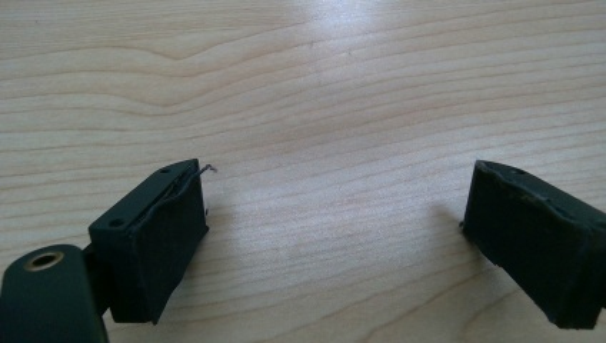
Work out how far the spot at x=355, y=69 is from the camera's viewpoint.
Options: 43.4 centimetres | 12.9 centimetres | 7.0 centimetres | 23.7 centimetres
12.9 centimetres
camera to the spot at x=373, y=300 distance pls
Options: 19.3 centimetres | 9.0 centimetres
9.0 centimetres
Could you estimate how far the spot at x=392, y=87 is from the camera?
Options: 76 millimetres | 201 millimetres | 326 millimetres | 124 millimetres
124 millimetres
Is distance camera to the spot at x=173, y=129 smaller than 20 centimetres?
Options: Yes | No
Yes
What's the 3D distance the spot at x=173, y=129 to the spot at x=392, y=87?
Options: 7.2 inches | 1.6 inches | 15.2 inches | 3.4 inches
3.4 inches
